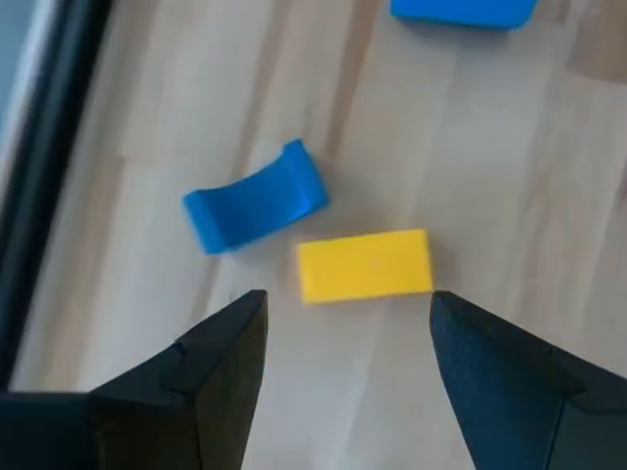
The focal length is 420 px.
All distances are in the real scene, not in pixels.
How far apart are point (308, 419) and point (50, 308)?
0.504ft

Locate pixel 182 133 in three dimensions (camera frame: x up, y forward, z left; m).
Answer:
(0.054, 0.227, 0.070)

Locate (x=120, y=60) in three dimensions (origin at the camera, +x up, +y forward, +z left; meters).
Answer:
(0.096, 0.232, 0.106)

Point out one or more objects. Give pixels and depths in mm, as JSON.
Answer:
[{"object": "yellow block", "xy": [363, 265], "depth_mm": 198}]

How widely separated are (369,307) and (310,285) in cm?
3.4

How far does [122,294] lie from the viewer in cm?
22.8

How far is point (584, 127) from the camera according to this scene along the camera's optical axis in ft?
0.666

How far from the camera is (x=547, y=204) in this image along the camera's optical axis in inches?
8.02

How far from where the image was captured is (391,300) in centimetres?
21.1

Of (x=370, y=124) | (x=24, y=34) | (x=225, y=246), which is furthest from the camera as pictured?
(x=24, y=34)

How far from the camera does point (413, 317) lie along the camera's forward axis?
210 mm

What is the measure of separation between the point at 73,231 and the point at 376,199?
16.6 centimetres

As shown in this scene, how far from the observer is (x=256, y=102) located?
0.223 meters

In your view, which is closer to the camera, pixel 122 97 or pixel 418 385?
pixel 418 385

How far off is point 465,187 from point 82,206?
0.203 meters

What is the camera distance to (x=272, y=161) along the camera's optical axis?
0.221 meters

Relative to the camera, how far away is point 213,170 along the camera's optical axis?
0.736ft
